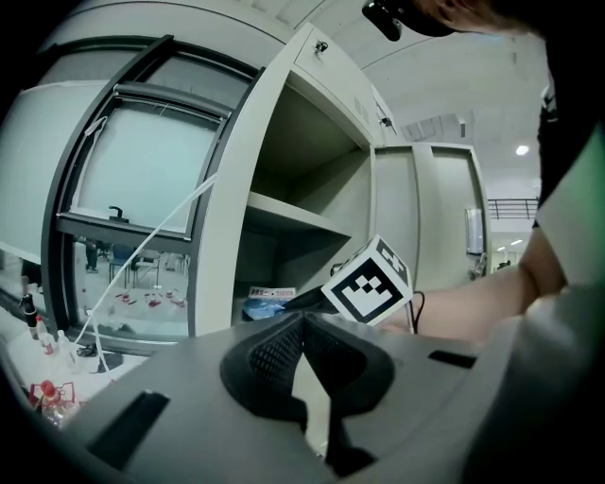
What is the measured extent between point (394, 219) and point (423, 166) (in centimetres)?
13.8

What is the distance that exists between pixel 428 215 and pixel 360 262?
22.7 centimetres

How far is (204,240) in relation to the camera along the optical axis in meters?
0.100

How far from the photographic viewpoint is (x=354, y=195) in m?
0.342

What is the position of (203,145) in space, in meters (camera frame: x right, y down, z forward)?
(-0.597, -0.587, 0.660)

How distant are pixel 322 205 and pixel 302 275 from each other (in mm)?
228

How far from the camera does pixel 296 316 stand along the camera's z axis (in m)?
0.098

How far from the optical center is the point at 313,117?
24.2 cm

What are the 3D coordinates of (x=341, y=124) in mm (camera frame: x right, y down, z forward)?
(82, -250, 246)

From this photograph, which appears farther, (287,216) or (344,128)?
(344,128)

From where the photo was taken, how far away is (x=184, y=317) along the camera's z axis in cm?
71.1

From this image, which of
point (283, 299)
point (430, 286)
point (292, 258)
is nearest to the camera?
point (430, 286)

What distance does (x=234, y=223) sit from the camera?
0.376 feet

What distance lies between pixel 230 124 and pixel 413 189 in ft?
3.374

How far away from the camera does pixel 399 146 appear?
257 mm

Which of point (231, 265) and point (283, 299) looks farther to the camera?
point (283, 299)

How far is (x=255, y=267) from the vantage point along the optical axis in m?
0.547
